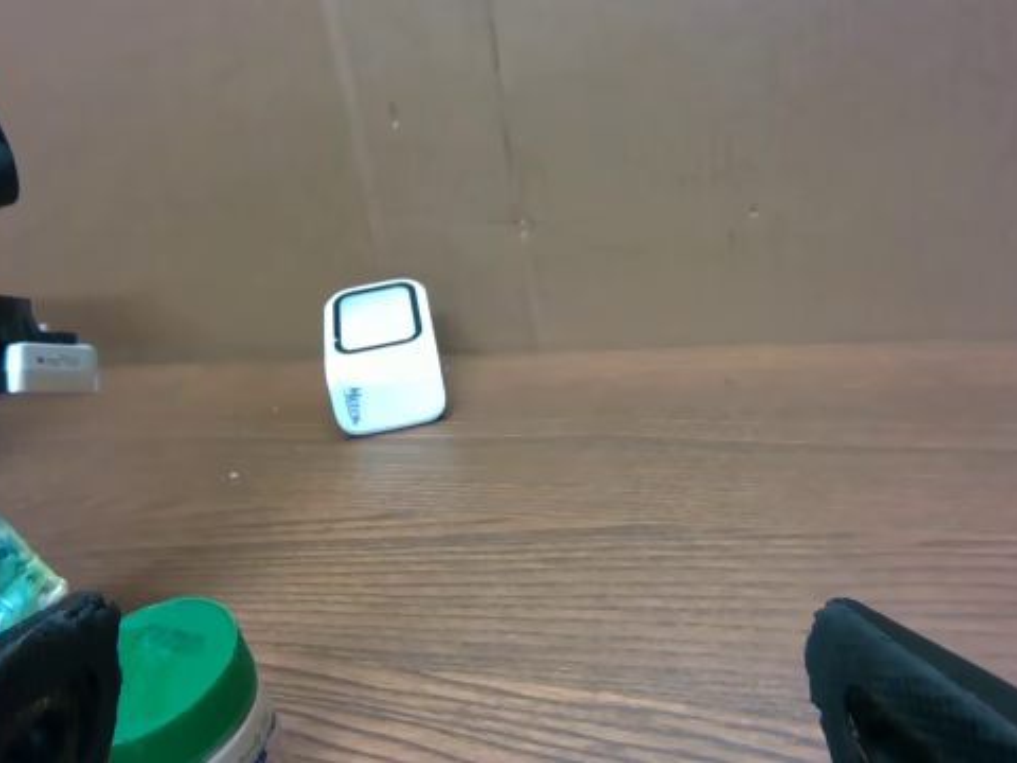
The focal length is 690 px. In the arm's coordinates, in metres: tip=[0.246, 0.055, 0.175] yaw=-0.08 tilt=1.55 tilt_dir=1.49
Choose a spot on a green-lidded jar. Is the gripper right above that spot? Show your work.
Green-lidded jar: pixel (174, 677)
Going straight down, the gripper lands: below the picture
Error right in the picture ≈ -0.123 m
Error up in the picture ≈ 0.097 m
Picture right, in the arm's axes = (cos(yaw), sin(yaw)) = (cos(-0.08), sin(-0.08)) = (0.997, -0.080)
Picture up, in the arm's axes = (-sin(yaw), cos(yaw)) = (0.080, 0.997)
Move = error right · picture right + error up · picture up = -0.123 · (0.997, -0.080) + 0.097 · (0.080, 0.997) = (-0.115, 0.107) m
New position = tip + move = (0.246, 0.055) + (-0.115, 0.107) = (0.131, 0.162) m
Length of the move = √((-0.115)² + 0.107²) = 0.157 m
Lined up (within 0.02 m)? 0.157 ≥ 0.02, so no
